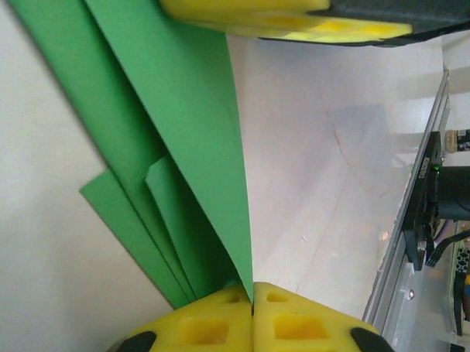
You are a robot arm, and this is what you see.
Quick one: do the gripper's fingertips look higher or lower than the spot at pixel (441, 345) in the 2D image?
higher
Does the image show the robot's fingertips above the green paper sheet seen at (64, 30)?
no
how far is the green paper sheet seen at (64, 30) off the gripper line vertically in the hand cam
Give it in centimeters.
up by 7.4
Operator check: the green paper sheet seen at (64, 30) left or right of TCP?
left
